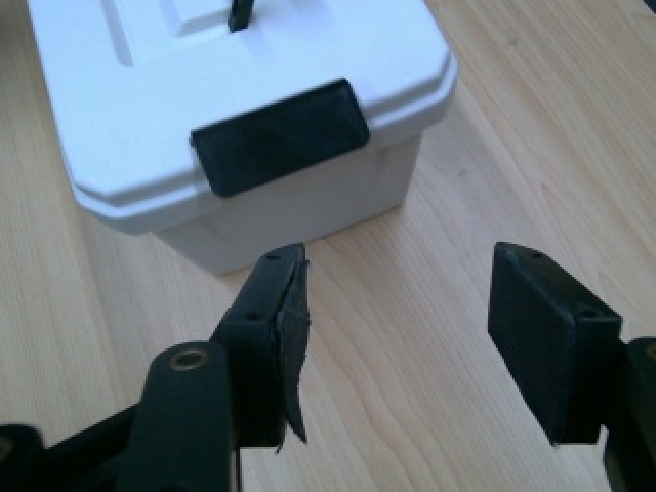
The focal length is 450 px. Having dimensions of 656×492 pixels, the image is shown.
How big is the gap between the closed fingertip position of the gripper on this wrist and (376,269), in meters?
0.201

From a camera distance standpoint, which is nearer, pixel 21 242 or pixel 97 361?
pixel 97 361

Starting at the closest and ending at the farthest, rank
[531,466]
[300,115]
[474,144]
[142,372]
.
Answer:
1. [300,115]
2. [531,466]
3. [142,372]
4. [474,144]

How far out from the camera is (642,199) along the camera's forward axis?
31.0 centimetres

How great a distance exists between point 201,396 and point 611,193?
13.62 inches

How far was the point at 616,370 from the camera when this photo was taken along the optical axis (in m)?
0.067

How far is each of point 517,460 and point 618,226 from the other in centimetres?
17.8

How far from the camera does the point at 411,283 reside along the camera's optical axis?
1.002 ft

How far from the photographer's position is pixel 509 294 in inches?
3.50

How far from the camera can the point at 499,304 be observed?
94mm

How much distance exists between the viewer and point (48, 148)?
1.222ft

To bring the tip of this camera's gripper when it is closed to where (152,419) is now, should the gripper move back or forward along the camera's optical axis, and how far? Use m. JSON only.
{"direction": "back", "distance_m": 0.054}

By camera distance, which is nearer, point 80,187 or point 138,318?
point 80,187

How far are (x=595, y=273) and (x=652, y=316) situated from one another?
45 mm

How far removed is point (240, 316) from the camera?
0.244ft

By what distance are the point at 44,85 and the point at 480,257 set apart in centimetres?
38.8

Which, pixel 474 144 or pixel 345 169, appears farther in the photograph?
pixel 474 144

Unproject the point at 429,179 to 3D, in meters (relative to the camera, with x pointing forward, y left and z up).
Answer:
(0.332, -0.077, 0.050)

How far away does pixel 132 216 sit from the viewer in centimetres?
18.9

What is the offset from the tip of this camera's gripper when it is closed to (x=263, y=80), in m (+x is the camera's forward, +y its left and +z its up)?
(0.080, 0.044, 0.079)

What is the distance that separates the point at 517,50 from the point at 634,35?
10.3 cm

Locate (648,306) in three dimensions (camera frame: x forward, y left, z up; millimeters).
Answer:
(284, -218, -41)

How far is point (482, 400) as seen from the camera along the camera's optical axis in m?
0.275

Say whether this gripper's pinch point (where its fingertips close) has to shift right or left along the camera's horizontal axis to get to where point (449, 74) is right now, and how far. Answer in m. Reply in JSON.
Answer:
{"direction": "right", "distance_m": 0.038}

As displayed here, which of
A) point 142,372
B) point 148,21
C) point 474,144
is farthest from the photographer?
point 474,144

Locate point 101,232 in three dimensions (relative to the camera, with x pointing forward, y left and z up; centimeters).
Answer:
(34.1, 16.7, 1.0)
